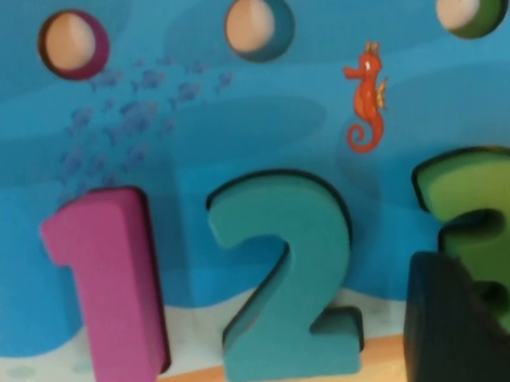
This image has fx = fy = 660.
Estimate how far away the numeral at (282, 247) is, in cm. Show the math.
Physical size ~ 3.9 cm
Edge pixels: (274, 171), (296, 376)
Size in pixels = sqrt((296 - 274)**2 + (376 - 171)**2) = 206 px
Depth = focal length * physical size / size in pixels = 660 * 3.9 / 206 = 12.5 cm
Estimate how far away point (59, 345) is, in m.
0.13
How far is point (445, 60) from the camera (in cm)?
11.8
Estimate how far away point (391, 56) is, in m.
0.12
